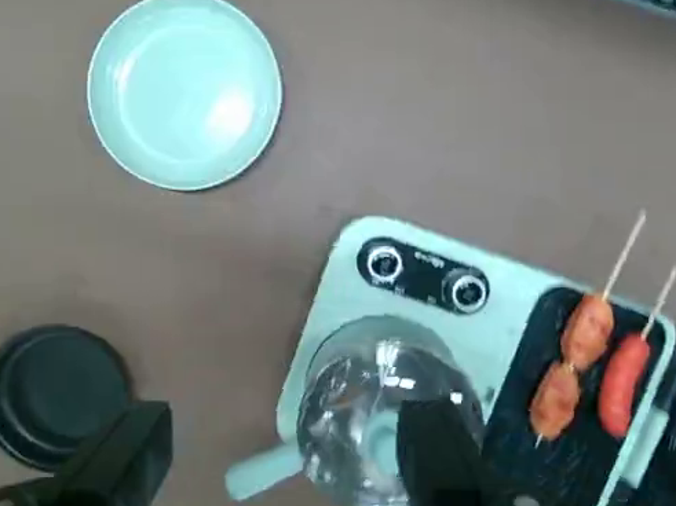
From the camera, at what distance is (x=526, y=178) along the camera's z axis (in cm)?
56.9

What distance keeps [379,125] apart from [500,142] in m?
0.129

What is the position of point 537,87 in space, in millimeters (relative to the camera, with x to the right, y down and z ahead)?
(209, -174, 558)

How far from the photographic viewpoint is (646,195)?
0.572 metres

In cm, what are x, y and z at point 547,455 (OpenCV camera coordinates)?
(21.2, 20.6, 54.9)

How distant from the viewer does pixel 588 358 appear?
1.694 feet

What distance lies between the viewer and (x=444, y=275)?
1.723 ft

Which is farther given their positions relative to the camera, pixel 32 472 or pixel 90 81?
pixel 32 472

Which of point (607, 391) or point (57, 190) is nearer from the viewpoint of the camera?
point (607, 391)

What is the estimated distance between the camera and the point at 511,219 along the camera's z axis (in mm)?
573

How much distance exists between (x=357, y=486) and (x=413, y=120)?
358 millimetres

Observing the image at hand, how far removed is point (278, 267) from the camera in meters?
0.575

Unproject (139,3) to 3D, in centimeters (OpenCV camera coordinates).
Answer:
(-20.1, -25.3, 52.4)

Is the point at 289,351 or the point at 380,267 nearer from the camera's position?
the point at 380,267

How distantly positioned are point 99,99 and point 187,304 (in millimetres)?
234

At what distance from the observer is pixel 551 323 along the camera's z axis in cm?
53.3

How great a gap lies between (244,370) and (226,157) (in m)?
0.233

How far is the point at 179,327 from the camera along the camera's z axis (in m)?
0.581

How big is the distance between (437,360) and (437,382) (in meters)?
0.020

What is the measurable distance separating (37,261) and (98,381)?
0.484 feet

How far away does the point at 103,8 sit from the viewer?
1.776 feet
